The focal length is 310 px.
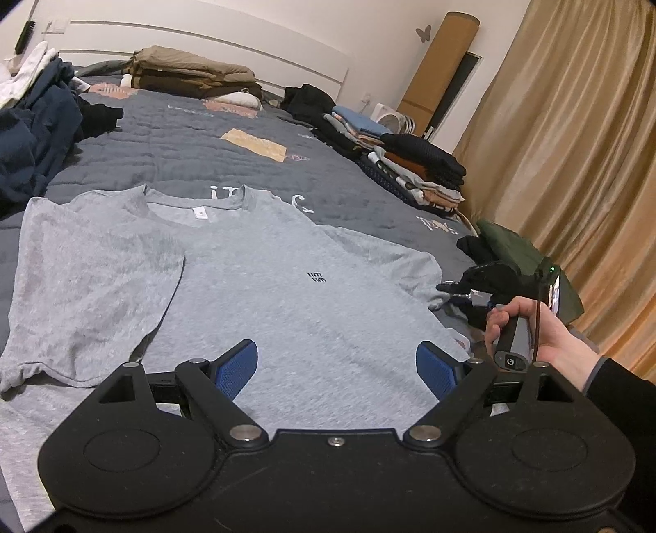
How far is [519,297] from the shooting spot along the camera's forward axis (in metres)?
0.32

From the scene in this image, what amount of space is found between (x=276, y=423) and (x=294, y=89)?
5.699ft

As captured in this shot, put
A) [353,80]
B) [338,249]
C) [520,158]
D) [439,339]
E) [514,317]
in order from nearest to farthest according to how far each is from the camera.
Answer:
[514,317], [439,339], [338,249], [520,158], [353,80]

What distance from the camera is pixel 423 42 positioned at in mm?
1792

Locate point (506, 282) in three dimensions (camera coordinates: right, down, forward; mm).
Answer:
(219, 15, 351)

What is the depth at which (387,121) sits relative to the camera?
1756mm

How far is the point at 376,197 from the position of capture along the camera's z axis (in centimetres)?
79.5

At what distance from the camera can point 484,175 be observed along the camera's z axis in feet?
5.12

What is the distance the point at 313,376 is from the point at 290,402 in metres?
0.04

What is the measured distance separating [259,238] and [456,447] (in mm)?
356

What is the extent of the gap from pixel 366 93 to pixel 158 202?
6.440ft

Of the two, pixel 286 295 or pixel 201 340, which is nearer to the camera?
pixel 201 340

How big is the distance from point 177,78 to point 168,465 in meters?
1.40

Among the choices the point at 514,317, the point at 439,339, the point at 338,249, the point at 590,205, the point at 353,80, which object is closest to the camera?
the point at 514,317

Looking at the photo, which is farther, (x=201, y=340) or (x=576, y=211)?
(x=576, y=211)

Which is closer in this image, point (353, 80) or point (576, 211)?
point (576, 211)

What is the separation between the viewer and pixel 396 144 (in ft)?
3.25

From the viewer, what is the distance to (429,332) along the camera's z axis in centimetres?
35.9

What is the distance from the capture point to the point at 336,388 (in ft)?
0.79

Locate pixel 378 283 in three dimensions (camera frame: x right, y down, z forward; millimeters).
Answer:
(56, 16, 405)

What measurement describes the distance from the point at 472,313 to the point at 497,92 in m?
1.75

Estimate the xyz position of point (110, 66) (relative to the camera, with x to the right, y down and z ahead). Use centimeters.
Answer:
(-103.7, -93.8, 87.2)

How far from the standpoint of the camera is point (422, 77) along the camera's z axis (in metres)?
1.79
